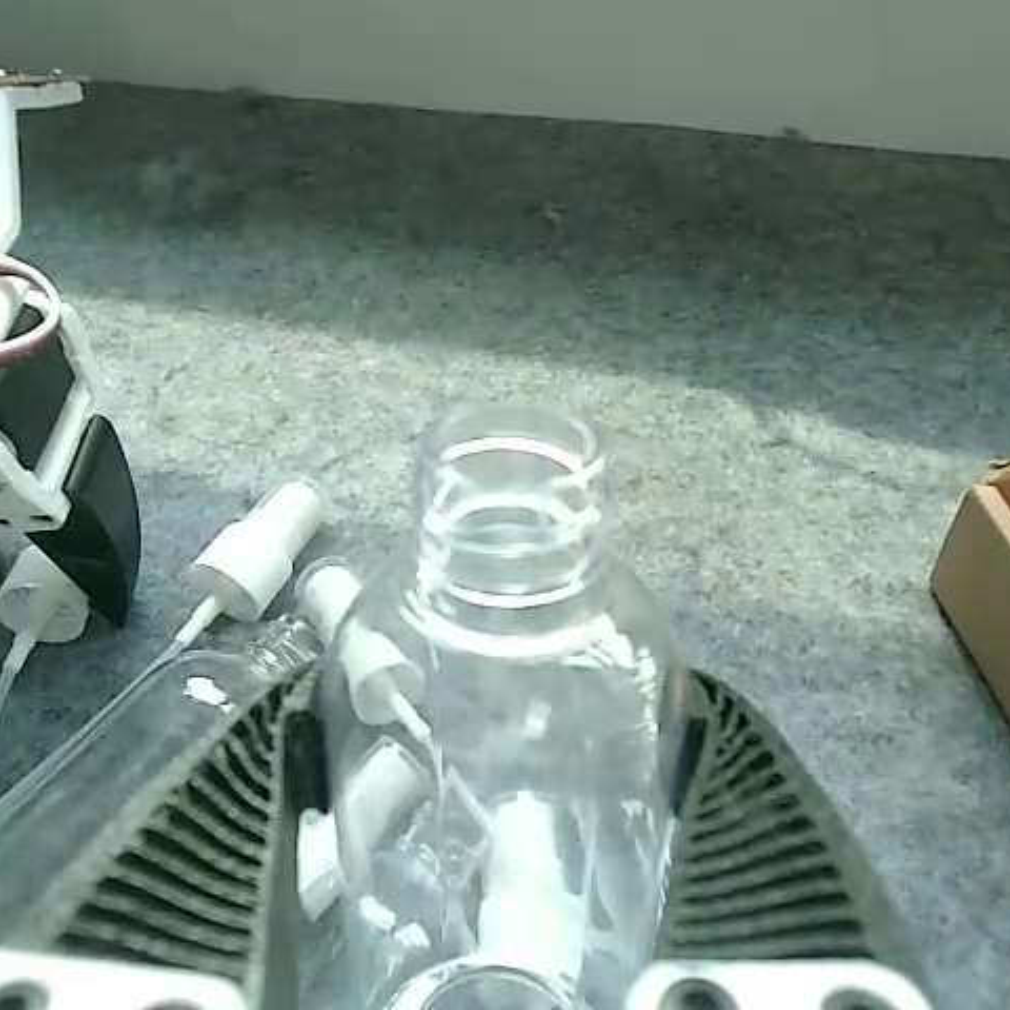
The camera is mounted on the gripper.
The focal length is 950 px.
(1) What would the white cap at (245, 567) measure tip to tip? Tell me briefly.
Solution: Probably 4.4 cm.
(2) what's the real distance the bottle at (506, 653) to the white cap at (245, 567)
Tell me briefly.
Solution: Somewhere around 15.9 cm.
(3) 4.4 cm wide hole, the white cap at (245, 567) pass or not
Solution: yes
